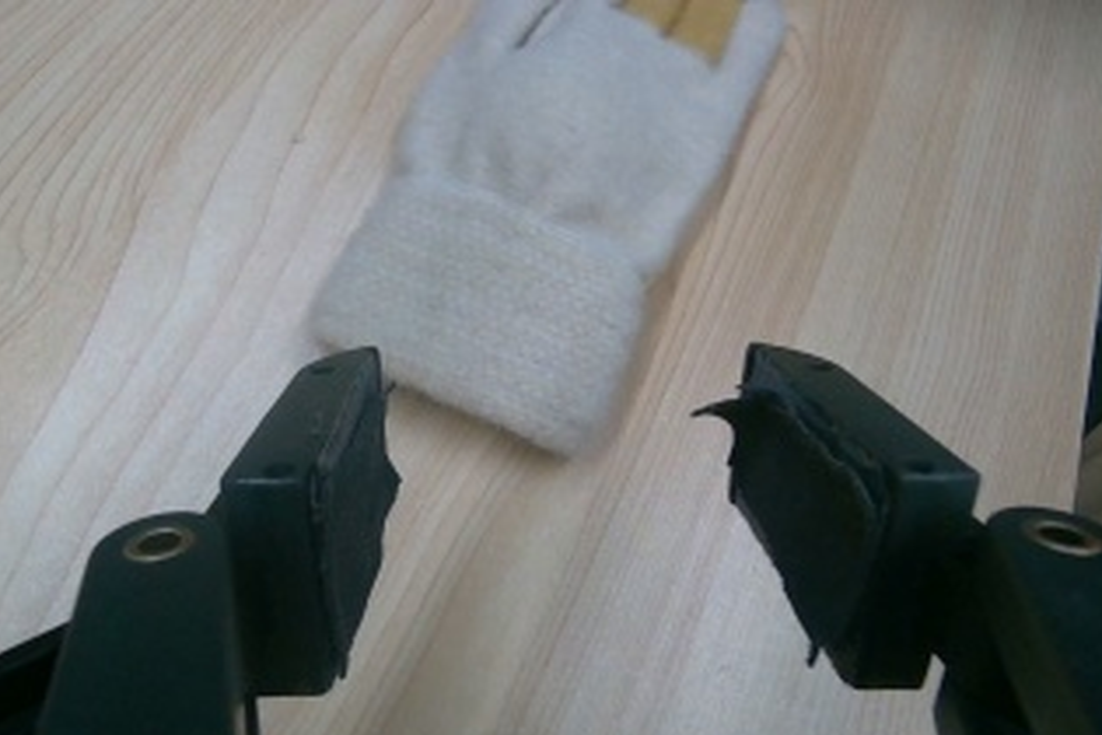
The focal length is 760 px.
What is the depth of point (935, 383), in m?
0.209
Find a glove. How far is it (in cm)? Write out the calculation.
Location: (585, 96)
Edges: (414, 112), (685, 236)
Size in the image = √((685 - 414)² + (236 - 112)²) = 298 px
Actual size ≈ 8.3 cm
Distance from the camera = focal length · actual size / size in the image = 760 · 8.3 / 298 = 21.2 cm
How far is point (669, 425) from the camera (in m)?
0.194
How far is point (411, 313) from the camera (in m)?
0.180
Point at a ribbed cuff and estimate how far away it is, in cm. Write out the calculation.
Location: (491, 302)
Edges: (350, 245), (624, 368)
Size in the image = √((624 - 350)² + (368 - 245)²) = 300 px
Actual size ≈ 7.4 cm
Distance from the camera = focal length · actual size / size in the image = 760 · 7.4 / 300 = 18.7 cm
